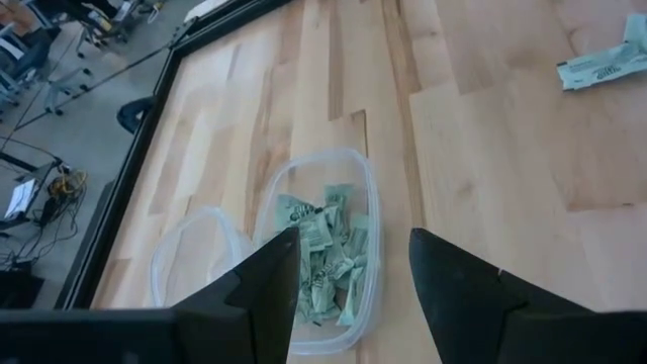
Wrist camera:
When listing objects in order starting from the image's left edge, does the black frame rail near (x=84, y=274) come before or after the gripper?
Before.
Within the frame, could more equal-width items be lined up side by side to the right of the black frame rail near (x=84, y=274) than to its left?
Yes.
